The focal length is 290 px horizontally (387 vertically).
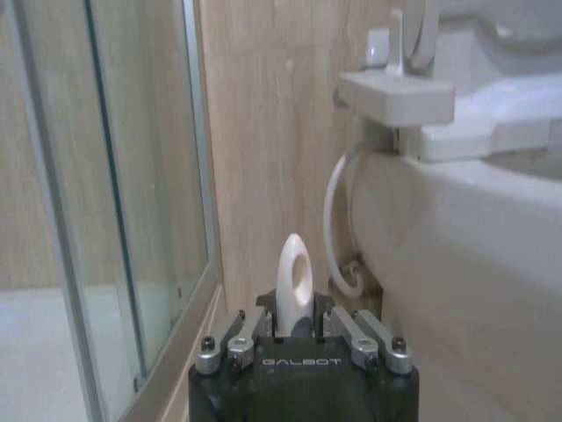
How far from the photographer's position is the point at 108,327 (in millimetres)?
339

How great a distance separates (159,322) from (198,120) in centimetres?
33.4

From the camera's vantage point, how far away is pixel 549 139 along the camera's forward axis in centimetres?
37.0

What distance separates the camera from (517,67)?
416mm

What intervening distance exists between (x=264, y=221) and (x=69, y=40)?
0.501 meters

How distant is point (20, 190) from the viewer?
71.2 centimetres

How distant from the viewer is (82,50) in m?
0.311

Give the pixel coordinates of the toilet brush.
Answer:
(293, 268)

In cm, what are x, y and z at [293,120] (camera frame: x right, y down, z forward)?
(3.0, -17.5, 69.4)

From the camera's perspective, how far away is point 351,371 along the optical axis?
0.108 m

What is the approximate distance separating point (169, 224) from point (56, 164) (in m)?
0.267

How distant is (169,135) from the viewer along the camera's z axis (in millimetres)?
551

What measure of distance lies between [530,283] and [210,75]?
2.064 feet

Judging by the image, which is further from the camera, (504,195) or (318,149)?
(318,149)

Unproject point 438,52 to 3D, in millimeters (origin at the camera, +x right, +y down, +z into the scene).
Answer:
(232, -180, 412)

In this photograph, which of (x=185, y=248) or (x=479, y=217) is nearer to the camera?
(x=479, y=217)

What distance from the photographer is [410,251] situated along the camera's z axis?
1.343 ft

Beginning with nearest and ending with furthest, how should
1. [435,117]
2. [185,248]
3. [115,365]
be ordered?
1. [435,117]
2. [115,365]
3. [185,248]
